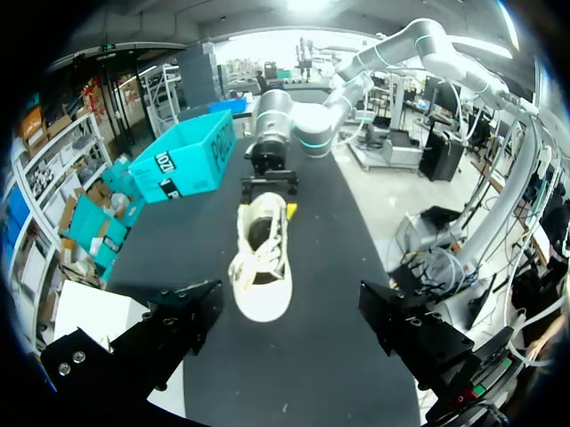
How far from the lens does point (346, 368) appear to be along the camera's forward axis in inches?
8.17

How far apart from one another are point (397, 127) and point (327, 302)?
2298 millimetres

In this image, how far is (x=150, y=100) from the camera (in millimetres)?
2366

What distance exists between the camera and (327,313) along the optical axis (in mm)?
277

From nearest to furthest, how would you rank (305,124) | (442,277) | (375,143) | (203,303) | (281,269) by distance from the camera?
1. (203,303)
2. (281,269)
3. (305,124)
4. (442,277)
5. (375,143)

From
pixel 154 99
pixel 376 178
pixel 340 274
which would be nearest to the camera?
pixel 340 274

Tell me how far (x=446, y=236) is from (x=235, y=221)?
1.172 m

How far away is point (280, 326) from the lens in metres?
0.266

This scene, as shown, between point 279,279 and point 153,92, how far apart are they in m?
4.334

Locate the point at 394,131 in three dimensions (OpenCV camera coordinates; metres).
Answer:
(1.143, -0.955, 1.661)

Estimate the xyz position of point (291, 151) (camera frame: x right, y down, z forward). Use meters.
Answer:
(0.006, -0.251, 0.673)

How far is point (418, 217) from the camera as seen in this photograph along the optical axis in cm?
95.6

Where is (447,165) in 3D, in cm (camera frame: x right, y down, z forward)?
(187.0, -63.9, 158.4)

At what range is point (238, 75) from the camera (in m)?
3.519

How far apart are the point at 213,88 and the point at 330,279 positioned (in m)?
1.903

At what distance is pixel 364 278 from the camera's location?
1.036ft

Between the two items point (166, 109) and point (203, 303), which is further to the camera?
point (166, 109)

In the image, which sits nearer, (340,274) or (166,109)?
(340,274)

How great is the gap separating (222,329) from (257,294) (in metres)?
0.096

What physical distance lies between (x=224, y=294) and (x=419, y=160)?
239.4cm

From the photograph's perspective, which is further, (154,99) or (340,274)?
(154,99)

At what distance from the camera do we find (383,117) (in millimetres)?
2016

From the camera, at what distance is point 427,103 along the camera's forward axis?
1428 mm
